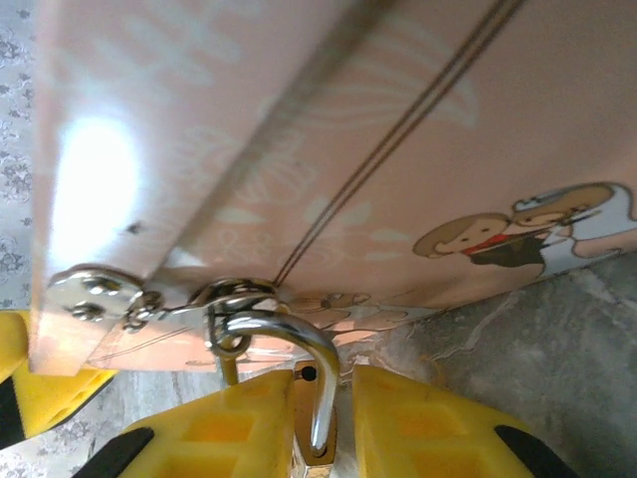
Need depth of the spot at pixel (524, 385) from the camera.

About 3.1 in.

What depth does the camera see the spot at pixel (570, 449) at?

About 2.7 in.

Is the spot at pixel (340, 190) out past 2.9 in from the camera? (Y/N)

N.

